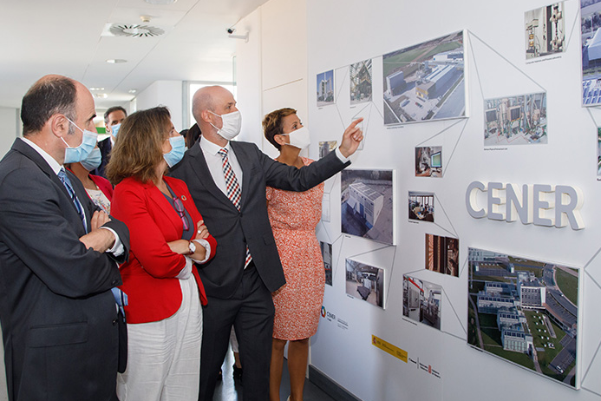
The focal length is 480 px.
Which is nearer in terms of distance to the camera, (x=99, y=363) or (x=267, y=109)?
(x=99, y=363)

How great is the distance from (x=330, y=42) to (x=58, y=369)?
2491mm

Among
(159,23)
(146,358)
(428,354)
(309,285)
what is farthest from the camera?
(159,23)

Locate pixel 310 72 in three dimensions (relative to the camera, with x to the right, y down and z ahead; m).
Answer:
(0.07, -0.92, 3.46)

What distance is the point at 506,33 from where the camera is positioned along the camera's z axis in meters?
1.93

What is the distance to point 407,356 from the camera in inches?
102

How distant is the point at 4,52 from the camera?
21.9ft

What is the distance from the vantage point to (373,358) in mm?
2895

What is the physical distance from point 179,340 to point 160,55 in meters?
5.87

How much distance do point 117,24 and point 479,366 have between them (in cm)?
491

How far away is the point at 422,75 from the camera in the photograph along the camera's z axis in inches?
93.2

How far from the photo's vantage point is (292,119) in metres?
3.07

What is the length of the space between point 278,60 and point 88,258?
2922mm

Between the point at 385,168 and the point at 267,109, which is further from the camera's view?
the point at 267,109

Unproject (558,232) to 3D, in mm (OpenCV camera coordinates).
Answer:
(949, 116, 1759)

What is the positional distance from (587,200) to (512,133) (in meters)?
0.40

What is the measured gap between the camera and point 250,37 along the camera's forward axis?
4.72 meters

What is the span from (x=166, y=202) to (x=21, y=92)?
11.2 m

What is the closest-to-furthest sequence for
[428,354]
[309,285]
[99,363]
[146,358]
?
[99,363] < [146,358] < [428,354] < [309,285]

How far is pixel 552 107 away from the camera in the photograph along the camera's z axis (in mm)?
1770

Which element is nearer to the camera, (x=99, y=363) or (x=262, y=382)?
(x=99, y=363)

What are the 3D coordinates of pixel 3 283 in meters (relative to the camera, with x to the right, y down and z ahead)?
(-0.96, 0.27, 1.55)

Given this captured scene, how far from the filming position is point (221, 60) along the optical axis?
7.41 meters
